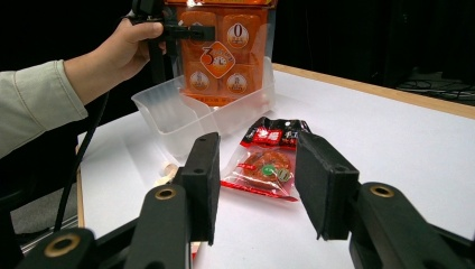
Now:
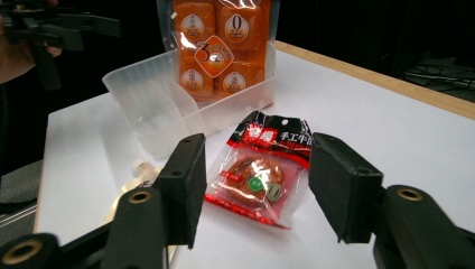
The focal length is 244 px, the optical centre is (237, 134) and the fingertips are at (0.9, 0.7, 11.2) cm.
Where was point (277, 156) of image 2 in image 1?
[283, 149]
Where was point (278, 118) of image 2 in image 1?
[282, 121]
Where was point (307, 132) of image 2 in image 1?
[307, 130]
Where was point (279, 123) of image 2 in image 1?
[283, 125]
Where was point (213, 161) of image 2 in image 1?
[229, 159]
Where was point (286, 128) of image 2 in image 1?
[289, 128]
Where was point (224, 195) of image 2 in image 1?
[242, 181]
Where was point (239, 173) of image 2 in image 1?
[253, 163]
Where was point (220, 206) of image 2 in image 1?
[240, 190]
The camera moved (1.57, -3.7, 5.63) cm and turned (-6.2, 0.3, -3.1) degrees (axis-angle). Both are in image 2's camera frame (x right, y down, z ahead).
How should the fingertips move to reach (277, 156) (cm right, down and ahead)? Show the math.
Match in image 1: (283, 149)
Lens distortion: small
With the camera's turn undone = (283, 149) rotated by (6.2, -0.3, 3.1) degrees = (281, 125)
Parallax in y = 125 - 156 = -31 px
Pixels from centre = 125 - 134 = -9 px
Depth = (focal length * move down - pixels from centre * move ahead) / parallax = (244 * (-3.7) - (-9) * 5.63) / (-31) = (-902.8 - (-50.67)) / (-31) = -852.13 / (-31) = 27.5 cm
Right of the camera = (x - centre x) * depth / focal length = (277 - 237) * 27.5 / 244 = 4.5 cm
Down from the camera = (y - centre y) * depth / focal length = (156 - 134) * 27.5 / 244 = 2.5 cm
From the fingertips = (right, down, depth) - fingertips = (4.5, 2.5, 27.5) - (0.9, 0.7, 11.2) = (3.6, 1.8, 16.3) cm
If I closed now, would that point be between the fingertips? no
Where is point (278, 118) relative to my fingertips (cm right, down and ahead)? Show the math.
Match in image 1: (282, 121)
Lens distortion: small
With the camera's turn undone = (282, 121) rotated by (6.2, -0.3, 3.1) degrees = (283, 97)
Parallax in y = 97 - 118 = -21 px
Pixels from centre = 97 - 134 = -37 px
Depth = (focal length * move down - pixels from centre * move ahead) / parallax = (244 * (-3.7) - (-37) * 5.63) / (-21) = (-902.8 - (-208.31)) / (-21) = -694.49 / (-21) = 33.1 cm
Right of the camera = (x - centre x) * depth / focal length = (278 - 237) * 33.1 / 244 = 5.6 cm
Down from the camera = (y - centre y) * depth / focal length = (118 - 134) * 33.1 / 244 = -2.2 cm
From the fingertips = (right, down, depth) - fingertips = (5.6, -2.2, 33.1) - (0.9, 0.7, 11.2) = (4.7, -2.9, 21.9) cm
If I closed now, would that point be between the fingertips? no
